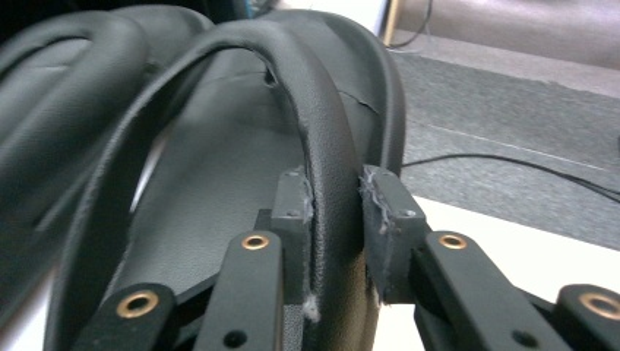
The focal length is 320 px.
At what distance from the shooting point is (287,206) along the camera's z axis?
0.077m

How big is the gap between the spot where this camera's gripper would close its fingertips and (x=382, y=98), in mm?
64

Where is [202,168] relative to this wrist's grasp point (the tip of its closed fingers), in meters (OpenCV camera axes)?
(-0.064, -0.010, 0.052)

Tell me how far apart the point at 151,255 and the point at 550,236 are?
1.171 feet

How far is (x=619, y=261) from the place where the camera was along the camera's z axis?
0.299 metres

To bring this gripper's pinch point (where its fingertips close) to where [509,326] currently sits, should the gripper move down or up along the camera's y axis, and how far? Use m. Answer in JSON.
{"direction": "down", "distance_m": 0.016}

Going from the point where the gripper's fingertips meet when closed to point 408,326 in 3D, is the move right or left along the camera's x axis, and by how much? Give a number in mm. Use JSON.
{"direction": "right", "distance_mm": 79}

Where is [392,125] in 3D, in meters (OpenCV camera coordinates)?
(0.036, -0.022, 0.137)

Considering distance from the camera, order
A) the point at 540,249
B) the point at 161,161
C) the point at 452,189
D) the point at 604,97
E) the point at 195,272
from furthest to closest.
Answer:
the point at 604,97
the point at 452,189
the point at 540,249
the point at 161,161
the point at 195,272

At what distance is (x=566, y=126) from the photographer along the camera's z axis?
1235mm

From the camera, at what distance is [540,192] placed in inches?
43.21

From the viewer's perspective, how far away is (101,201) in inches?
5.85

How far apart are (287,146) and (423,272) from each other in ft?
0.360

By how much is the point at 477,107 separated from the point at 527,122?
0.193 m

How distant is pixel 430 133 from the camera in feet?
4.095

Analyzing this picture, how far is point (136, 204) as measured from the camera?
0.164 metres

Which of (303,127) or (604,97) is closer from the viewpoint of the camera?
(303,127)

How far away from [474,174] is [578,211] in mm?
340

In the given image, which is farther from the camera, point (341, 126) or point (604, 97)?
point (604, 97)

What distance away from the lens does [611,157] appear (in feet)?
3.787

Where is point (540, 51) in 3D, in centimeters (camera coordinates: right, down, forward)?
(107.1, -57.2, 146.2)

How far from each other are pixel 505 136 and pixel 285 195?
1.377 metres

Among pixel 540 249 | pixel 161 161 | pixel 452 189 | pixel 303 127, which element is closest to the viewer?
pixel 303 127

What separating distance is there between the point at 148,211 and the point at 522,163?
4.340ft

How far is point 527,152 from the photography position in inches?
46.39

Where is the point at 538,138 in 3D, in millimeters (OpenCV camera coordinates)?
(881, -142, 1211)

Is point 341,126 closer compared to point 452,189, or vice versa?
point 341,126
